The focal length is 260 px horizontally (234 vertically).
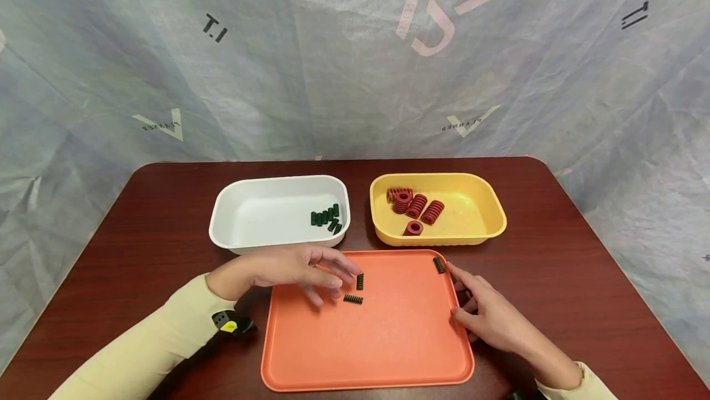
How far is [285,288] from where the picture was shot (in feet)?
1.455

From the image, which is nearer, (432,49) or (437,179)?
(432,49)

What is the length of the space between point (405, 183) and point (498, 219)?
0.632 ft

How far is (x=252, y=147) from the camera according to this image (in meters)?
0.589

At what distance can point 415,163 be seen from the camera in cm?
67.8

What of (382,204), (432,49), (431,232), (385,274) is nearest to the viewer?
(432,49)

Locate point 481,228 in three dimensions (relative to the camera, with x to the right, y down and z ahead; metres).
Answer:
(0.252, 0.064, 0.519)

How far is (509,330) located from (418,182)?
1.098 ft

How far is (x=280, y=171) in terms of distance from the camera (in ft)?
2.091

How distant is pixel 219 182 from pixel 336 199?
27.4 cm

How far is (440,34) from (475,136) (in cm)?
29.6

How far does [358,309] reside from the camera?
428 millimetres

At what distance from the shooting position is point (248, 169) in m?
0.637

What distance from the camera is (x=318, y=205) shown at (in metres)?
0.546

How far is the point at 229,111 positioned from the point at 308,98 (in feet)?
0.508

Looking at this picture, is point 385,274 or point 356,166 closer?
point 385,274

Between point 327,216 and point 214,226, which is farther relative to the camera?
point 327,216

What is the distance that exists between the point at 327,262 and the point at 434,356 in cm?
21.8

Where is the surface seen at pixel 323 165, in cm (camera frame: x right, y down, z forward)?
(-7.5, -9.6, 65.6)

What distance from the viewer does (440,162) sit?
0.671 metres

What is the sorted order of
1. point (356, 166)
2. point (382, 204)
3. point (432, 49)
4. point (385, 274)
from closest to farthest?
point (432, 49) → point (385, 274) → point (382, 204) → point (356, 166)

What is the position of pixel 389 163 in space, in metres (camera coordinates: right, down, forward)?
(0.091, -0.105, 0.676)

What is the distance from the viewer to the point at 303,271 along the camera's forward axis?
13.47 inches
